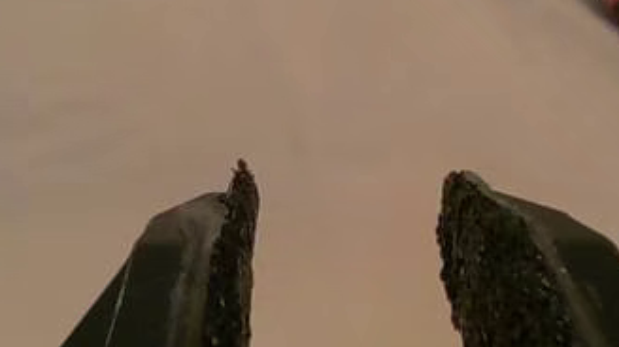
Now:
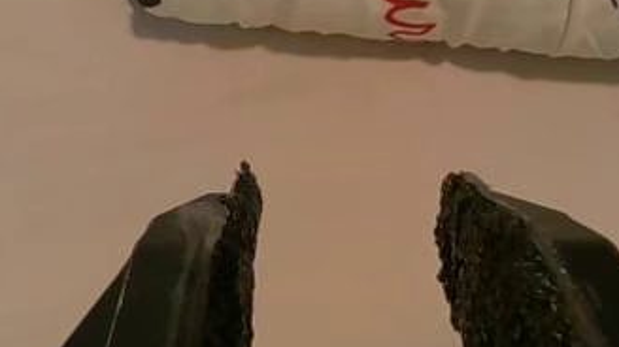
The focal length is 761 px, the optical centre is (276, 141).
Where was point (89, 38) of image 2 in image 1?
out of view
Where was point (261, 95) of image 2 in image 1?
out of view
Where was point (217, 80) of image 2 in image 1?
out of view
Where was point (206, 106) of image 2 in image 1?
out of view
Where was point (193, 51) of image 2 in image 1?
out of view
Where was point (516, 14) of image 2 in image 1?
out of view
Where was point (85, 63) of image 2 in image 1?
out of view
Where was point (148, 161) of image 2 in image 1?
out of view
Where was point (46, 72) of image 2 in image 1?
out of view
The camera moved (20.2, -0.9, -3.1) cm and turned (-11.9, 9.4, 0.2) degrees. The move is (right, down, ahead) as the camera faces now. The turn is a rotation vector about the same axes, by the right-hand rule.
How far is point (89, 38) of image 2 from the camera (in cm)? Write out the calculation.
Match in image 1: out of view, so can't triangulate
Depth by eye ≈ 37.1 cm
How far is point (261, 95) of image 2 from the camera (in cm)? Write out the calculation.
Match in image 1: out of view, so can't triangulate
Depth by eye ≈ 36.8 cm
